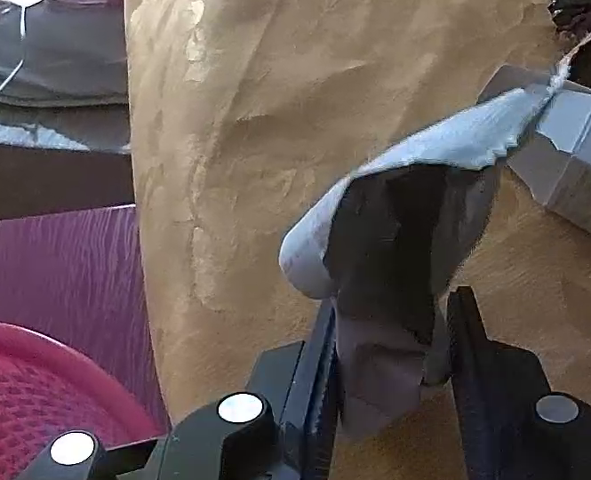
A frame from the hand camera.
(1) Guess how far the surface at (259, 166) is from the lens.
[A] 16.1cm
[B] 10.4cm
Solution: A
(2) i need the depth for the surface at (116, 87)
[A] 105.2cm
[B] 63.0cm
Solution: B
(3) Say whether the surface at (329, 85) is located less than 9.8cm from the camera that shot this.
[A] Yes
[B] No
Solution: B
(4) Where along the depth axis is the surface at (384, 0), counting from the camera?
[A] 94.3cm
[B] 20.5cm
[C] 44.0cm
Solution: B
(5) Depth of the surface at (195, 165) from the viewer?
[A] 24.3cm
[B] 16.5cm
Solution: B
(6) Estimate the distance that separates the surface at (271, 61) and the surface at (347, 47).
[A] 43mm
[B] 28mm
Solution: B
